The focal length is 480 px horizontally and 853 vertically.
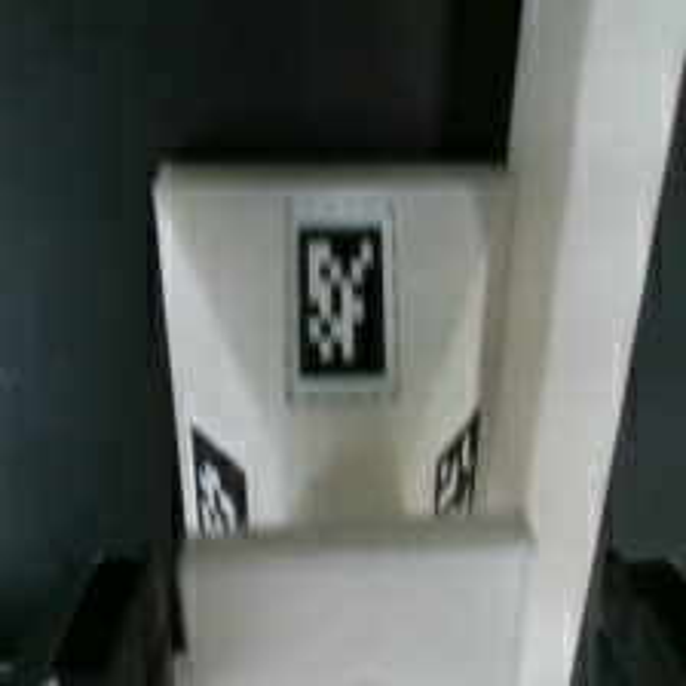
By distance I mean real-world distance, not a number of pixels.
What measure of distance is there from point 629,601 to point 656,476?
0.329 feet

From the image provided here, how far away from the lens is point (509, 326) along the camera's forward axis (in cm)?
11.9

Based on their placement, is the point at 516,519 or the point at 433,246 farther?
the point at 433,246

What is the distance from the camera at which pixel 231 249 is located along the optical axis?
0.108 metres

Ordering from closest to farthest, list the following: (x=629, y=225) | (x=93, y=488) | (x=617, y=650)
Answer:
1. (x=617, y=650)
2. (x=629, y=225)
3. (x=93, y=488)

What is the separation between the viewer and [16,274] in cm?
12.2

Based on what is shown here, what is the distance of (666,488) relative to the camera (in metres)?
0.159

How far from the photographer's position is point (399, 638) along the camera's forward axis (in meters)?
0.079

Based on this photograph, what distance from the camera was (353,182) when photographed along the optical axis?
0.112 metres

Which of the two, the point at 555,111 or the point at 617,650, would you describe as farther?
the point at 555,111

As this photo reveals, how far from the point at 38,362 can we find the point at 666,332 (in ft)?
0.579

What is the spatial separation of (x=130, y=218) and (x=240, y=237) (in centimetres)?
3.3

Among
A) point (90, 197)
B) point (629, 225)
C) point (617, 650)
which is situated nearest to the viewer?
point (617, 650)

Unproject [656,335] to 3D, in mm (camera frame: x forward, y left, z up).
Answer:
(143, -91, 0)

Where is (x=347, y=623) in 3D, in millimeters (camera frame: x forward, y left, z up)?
(78, 0, -26)

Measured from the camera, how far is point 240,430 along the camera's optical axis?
11.1cm

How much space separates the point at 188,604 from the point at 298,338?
0.043 meters

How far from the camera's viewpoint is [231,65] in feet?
0.372

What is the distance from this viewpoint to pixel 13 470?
136 mm

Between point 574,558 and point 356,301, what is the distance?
6.4 cm

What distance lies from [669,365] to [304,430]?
113 millimetres

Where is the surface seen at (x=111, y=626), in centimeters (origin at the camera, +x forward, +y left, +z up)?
(6.9, 3.4, -2.3)

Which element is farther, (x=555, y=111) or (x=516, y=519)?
(x=555, y=111)
